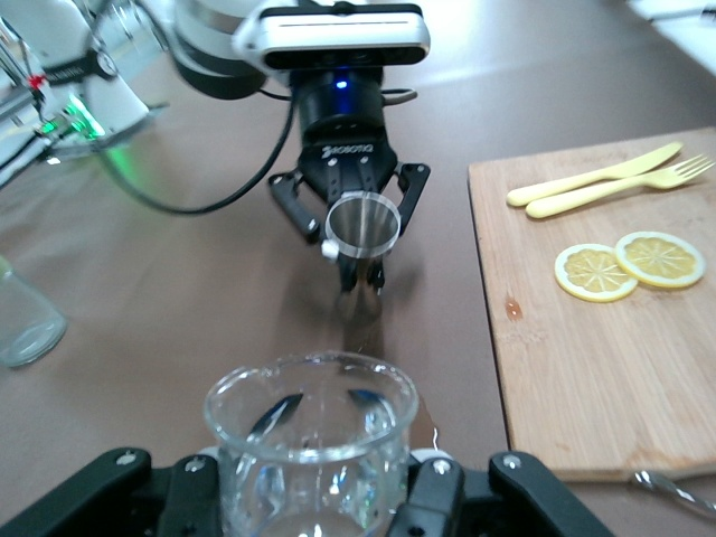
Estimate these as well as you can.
the jigger at <360, 228> distance from lens (centimetres) = 26.7
pixel <217, 186> observed depth (centimetres) = 61.9
farther from viewpoint pixel <691, 273> vs pixel <68, 254> = pixel <68, 254>
pixel <396, 430> range from camera (centimetres) = 12.6
depth gap pixel <567, 214> vs pixel <558, 426> (centimetres) = 12.8
pixel <567, 214> to the jigger at <360, 228> straight line (centimetres) = 22.0
pixel <109, 187> depth (from camera) (centimetres) = 71.1
